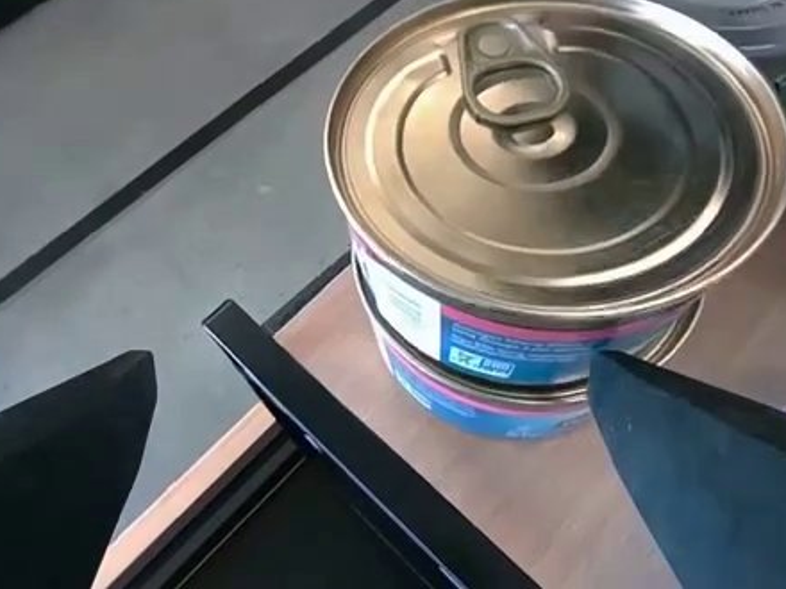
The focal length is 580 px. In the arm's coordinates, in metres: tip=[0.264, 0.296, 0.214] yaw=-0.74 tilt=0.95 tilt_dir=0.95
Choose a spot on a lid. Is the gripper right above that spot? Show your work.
Lid: at (561, 170)
Going straight down, the gripper lands at: (392, 438)
Error right in the image ≈ 0.040 m
Error up in the image ≈ 0.035 m
Image right, in the arm's axes = (cos(yaw), sin(yaw)) = (cos(-0.74), sin(-0.74)) = (0.738, -0.674)
Image up, in the arm's axes = (-sin(yaw), cos(yaw)) = (0.674, 0.738)
Move = error right * image right + error up * image up = 0.040 * (0.738, -0.674) + 0.035 * (0.674, 0.738) = (0.053, -0.001) m
Goal = tip + move = (0.264, 0.296) + (0.053, -0.001) = (0.317, 0.295) m
Distance to move = sqrt(0.053^2 + (-0.001)^2) = 0.053 m
Lined up (within 0.02 m)? 0.053 >= 0.02, so no
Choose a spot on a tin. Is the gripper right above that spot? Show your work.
Tin: at (493, 411)
Going straight down, the gripper lands at: (392, 438)
Error right in the image ≈ 0.026 m
Error up in the image ≈ 0.006 m
Image right, in the arm's axes = (cos(yaw), sin(yaw)) = (cos(-0.74), sin(-0.74)) = (0.738, -0.674)
Image up, in the arm's axes = (-sin(yaw), cos(yaw)) = (0.674, 0.738)
Move = error right * image right + error up * image up = 0.026 * (0.738, -0.674) + 0.006 * (0.674, 0.738) = (0.023, -0.013) m
Goal = tip + move = (0.264, 0.296) + (0.023, -0.013) = (0.287, 0.283) m
Distance to move = sqrt(0.023^2 + (-0.013)^2) = 0.026 m
Lined up (within 0.02 m)? 0.026 >= 0.02, so no
